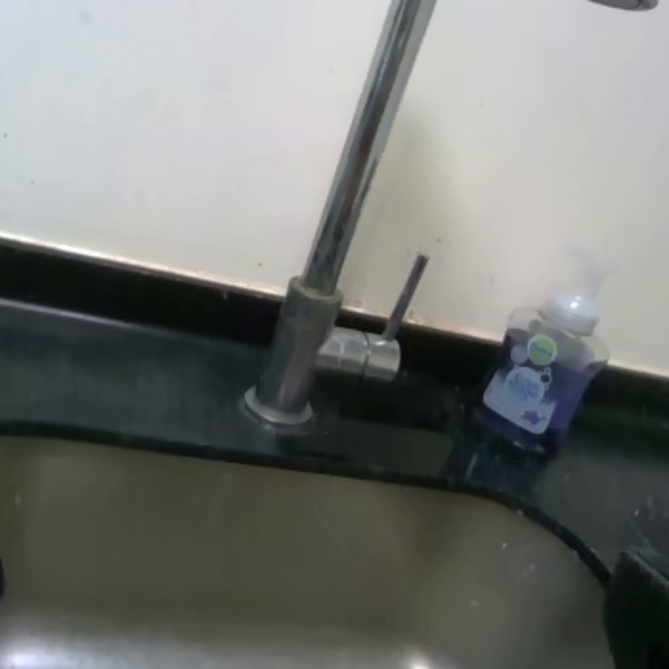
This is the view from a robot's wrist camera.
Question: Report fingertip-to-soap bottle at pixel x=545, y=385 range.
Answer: 420 millimeters

